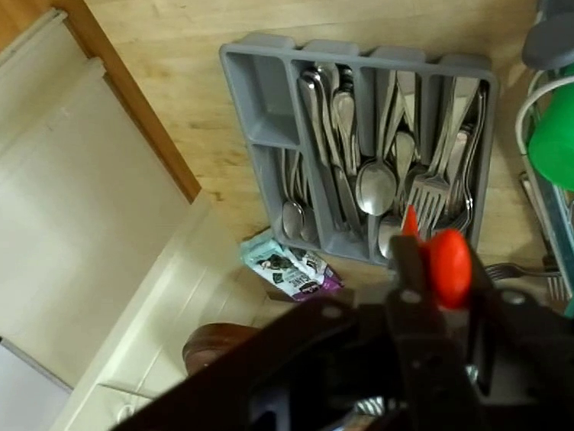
is the point at [569, 32] nearer to camera compared to the point at [15, 179]
=> Yes
distance from camera to the point at [478, 218], in m?
=> 0.57
Estimate the true distance between the point at [85, 332] and the point at [109, 286]. (Unit: m)
=> 0.19
Depth estimate for the point at [109, 286], please. (Unit: m)
=> 2.18
Which of the point at [276, 156] and the point at [114, 195] is at the front, depth-wise?
=> point at [276, 156]
